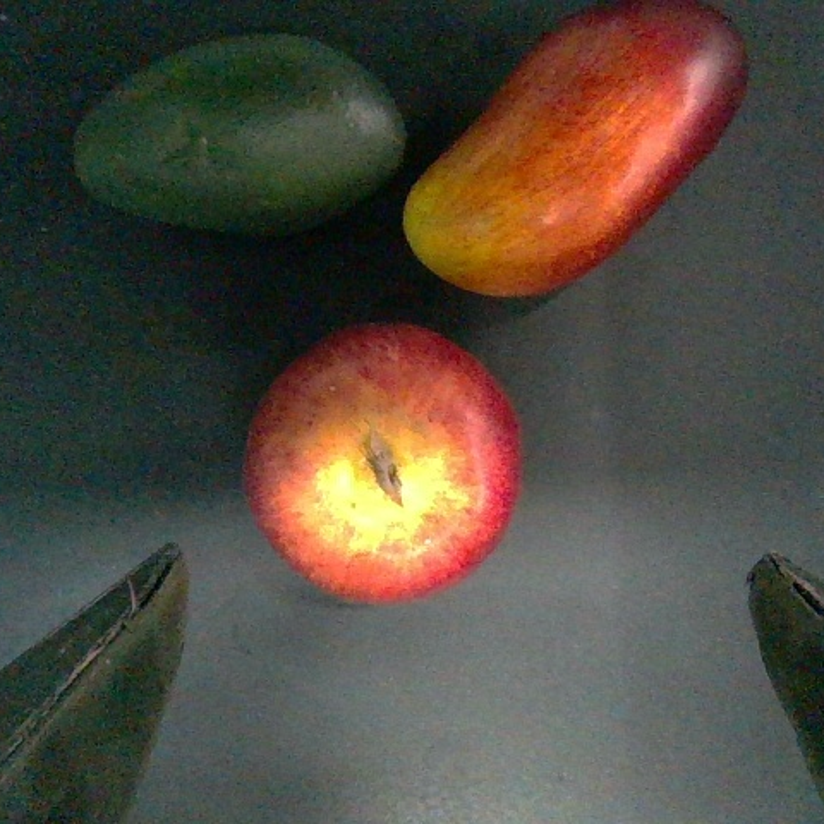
**open gripper how much for the dark green oval fruit seen at (239,134)? Reply in plain English.**
It's about 2.1 inches across.

**What is the longest measurement of the dark green oval fruit seen at (239,134)? Reply in plain English.**
Approximately 3.8 inches.

**Estimate the camera's range to the apple. Reply in plain English.**
6.4 inches, roughly.

**Give me the direct distance from the apple seen at (383,464) to the oval red-orange fruit seen at (575,145). Reply in plain English.**
The distance is about 4.3 inches.

